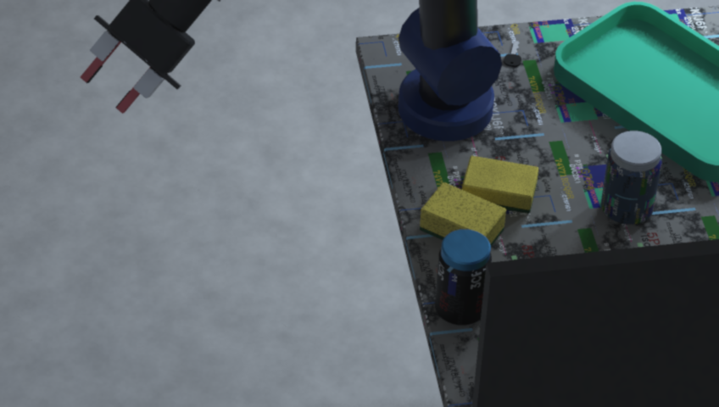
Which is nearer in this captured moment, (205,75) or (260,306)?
(260,306)

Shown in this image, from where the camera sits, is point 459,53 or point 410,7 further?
point 410,7

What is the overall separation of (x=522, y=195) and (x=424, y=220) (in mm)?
134

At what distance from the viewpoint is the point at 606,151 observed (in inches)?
116.95

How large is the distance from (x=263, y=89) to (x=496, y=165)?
1.21 meters

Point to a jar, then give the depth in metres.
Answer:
(461, 276), 2.672 metres

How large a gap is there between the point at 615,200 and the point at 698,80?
0.31 m

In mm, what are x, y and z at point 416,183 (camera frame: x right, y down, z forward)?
(76, -26, 2917)

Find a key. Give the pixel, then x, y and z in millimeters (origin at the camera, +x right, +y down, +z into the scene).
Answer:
(513, 57), at (216, -205, 3096)

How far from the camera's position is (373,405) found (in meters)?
3.53

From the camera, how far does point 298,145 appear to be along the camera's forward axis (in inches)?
155.33

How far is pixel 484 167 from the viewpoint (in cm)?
289.6

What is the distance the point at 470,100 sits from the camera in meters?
2.94

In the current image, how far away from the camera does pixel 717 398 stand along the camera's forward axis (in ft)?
8.08

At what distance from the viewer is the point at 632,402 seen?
2.44m

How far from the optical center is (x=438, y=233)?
2.84m

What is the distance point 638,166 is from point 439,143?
0.30 meters

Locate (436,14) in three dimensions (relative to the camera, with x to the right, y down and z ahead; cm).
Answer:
(9.9, -24.3, 284.7)

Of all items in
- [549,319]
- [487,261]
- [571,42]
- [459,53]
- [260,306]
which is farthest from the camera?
[260,306]
